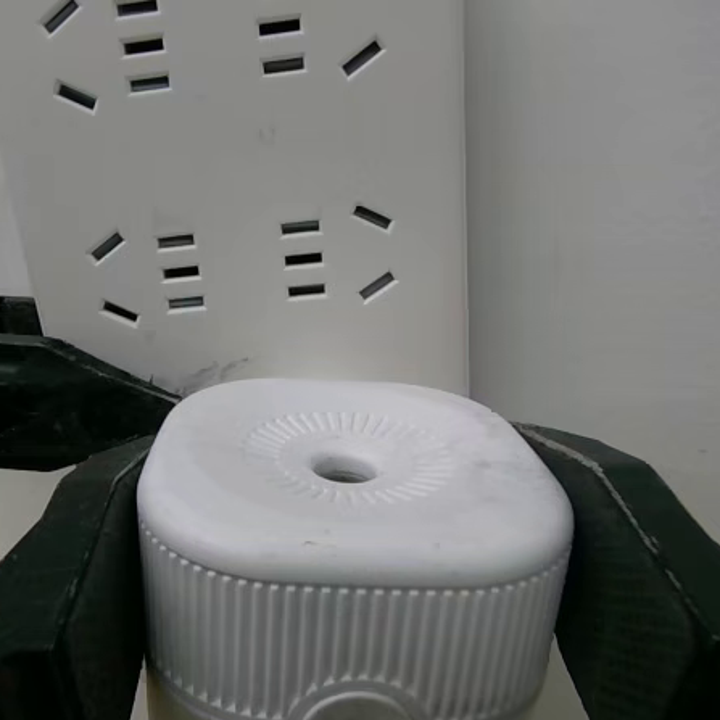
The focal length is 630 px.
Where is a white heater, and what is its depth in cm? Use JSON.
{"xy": [353, 558], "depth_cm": 6.4}
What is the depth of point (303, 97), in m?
0.102
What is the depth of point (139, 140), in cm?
10.7
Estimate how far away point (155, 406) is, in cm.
11.6
